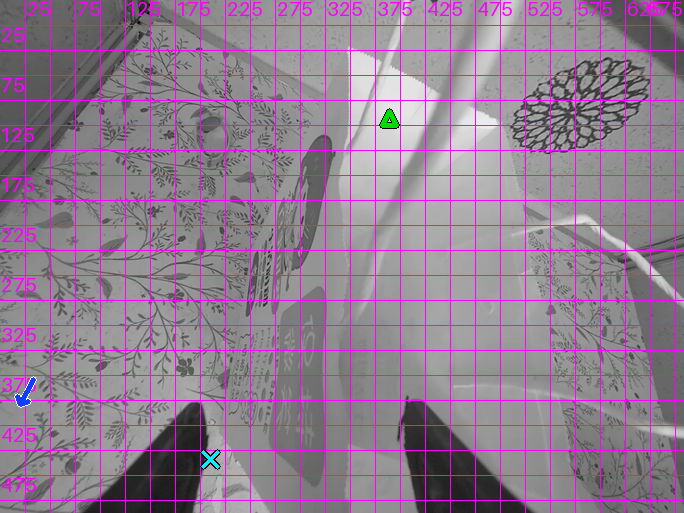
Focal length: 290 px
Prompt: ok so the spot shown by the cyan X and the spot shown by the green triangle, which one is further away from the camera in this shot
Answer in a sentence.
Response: The more distant is the spot shown by the cyan X.

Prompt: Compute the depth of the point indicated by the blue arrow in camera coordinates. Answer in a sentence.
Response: The depth is 0.232 metres.

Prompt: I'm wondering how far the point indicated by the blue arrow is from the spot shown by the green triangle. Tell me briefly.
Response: approx 0.390 metres

